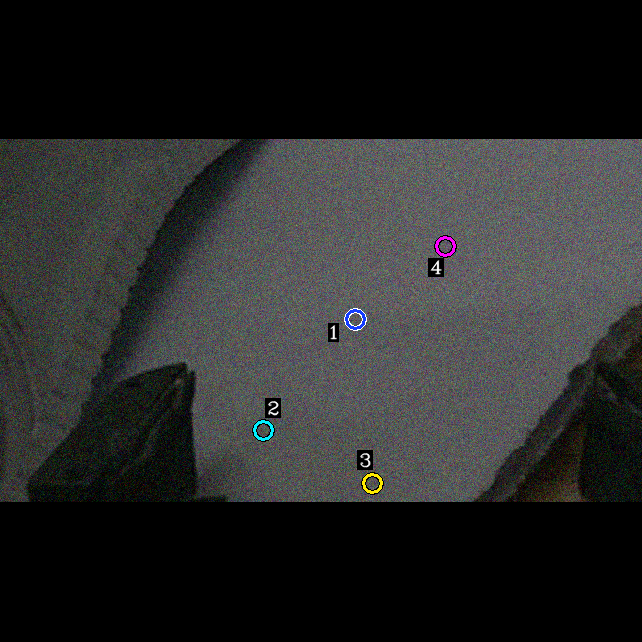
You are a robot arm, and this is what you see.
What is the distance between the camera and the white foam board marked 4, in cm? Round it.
around 13 cm
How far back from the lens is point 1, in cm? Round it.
around 12 cm
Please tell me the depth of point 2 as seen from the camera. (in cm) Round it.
around 11 cm
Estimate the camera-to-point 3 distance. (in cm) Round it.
around 10 cm
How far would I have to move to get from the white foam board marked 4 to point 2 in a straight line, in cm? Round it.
around 5 cm
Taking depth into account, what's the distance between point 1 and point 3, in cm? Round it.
around 4 cm
